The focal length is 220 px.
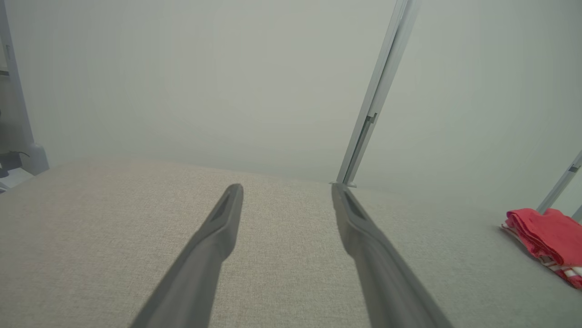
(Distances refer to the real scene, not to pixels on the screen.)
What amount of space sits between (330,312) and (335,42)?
0.64m

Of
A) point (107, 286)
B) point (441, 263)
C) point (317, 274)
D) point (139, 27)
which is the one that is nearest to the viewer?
point (107, 286)

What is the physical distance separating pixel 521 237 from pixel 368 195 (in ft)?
0.97

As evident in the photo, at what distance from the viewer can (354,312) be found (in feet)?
0.73

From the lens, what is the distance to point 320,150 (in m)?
0.76

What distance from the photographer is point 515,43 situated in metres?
0.67

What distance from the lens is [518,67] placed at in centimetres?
69.9

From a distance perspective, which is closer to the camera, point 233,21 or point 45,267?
point 45,267

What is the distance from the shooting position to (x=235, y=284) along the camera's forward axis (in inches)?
8.93

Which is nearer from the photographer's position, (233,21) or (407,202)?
(407,202)

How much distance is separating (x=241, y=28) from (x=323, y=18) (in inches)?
8.79

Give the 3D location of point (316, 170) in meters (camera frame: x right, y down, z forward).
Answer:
(0.096, 0.040, 0.795)

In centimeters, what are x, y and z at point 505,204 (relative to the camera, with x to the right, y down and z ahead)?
(91.8, 18.9, 91.6)

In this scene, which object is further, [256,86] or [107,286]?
[256,86]

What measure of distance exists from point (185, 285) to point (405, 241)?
0.36 m

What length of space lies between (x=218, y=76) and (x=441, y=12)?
674 millimetres

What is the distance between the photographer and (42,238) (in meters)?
0.23

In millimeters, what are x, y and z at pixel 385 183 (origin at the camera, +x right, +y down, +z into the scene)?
(371, 93, 861)

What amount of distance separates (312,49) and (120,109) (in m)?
0.58

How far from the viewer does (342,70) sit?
66.6 centimetres

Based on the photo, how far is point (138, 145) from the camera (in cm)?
68.9

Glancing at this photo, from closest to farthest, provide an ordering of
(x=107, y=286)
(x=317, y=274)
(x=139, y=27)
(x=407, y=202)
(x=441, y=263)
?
(x=107, y=286), (x=317, y=274), (x=441, y=263), (x=407, y=202), (x=139, y=27)

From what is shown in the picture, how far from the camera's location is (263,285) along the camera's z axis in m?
0.23
